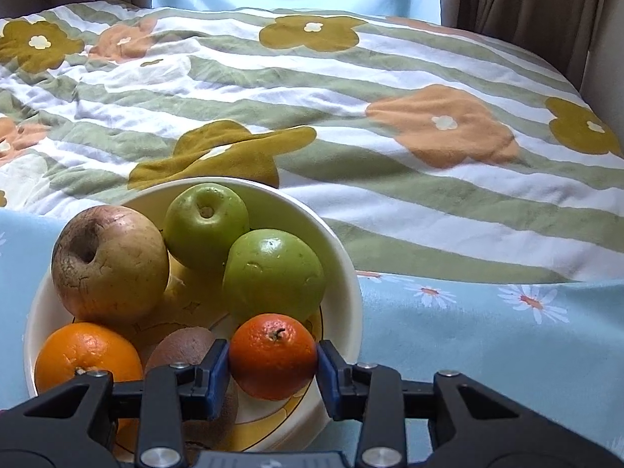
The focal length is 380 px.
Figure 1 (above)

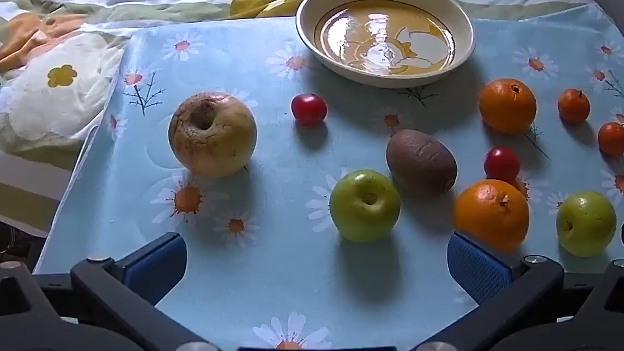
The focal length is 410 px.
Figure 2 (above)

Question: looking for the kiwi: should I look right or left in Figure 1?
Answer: left

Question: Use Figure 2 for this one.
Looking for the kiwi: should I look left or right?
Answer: right

